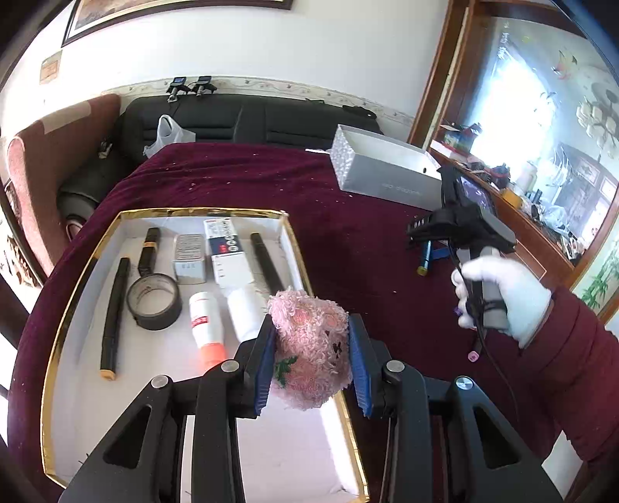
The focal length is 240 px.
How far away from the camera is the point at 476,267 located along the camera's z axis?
188 mm

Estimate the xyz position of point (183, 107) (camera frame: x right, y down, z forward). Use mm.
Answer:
(-759, -924, 1051)

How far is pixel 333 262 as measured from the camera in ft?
1.037

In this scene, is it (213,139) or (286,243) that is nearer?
(286,243)

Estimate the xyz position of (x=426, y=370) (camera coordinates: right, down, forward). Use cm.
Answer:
(12.6, 11.8, 21.6)

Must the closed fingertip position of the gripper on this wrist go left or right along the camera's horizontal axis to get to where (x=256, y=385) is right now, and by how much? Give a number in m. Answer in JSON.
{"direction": "left", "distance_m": 0.018}

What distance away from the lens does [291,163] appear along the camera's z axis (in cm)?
56.0

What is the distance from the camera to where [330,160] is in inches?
24.54

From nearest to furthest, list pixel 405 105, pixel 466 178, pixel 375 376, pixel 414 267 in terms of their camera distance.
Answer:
pixel 375 376 < pixel 466 178 < pixel 414 267 < pixel 405 105

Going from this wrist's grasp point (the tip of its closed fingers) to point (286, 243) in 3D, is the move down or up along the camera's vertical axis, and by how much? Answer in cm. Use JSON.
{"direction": "up", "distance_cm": 5.6}

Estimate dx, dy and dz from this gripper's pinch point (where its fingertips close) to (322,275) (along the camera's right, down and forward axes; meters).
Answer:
(0.014, -0.018, 0.162)

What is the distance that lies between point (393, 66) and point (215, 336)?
2054 millimetres

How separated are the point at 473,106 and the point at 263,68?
4.769 feet

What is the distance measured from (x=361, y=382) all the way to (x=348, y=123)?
166.6 cm

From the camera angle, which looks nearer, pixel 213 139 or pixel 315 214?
pixel 315 214

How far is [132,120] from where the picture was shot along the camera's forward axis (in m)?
0.959

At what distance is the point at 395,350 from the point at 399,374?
180 millimetres

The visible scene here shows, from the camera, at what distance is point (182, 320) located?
197mm

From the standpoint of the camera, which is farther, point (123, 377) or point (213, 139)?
point (213, 139)

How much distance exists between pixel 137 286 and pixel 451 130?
5.081 ft

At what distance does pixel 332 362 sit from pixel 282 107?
154.8 centimetres

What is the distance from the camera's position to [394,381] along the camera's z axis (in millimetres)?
70

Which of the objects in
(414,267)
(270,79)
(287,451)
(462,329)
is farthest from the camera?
(270,79)

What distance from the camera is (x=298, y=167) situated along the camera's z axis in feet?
1.763

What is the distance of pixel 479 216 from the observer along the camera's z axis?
18.9 centimetres

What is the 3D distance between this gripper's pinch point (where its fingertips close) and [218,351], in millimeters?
92

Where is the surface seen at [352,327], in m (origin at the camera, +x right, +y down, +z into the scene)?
(0.019, 0.030, 0.105)
